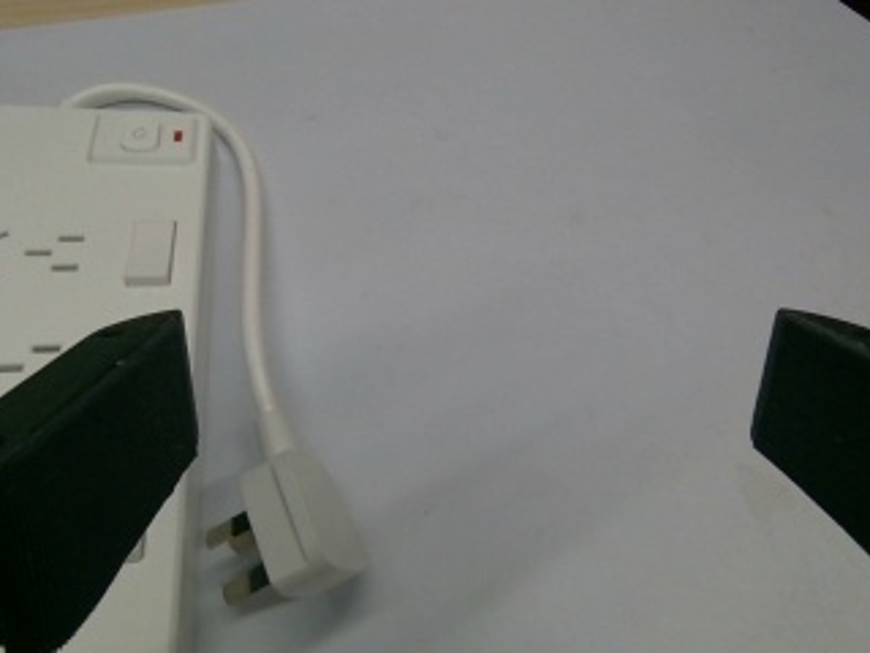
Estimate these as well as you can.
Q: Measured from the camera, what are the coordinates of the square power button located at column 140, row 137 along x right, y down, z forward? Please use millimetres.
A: (-114, -73, 228)
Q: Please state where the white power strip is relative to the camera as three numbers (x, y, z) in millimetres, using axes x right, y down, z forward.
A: (-125, -28, 198)
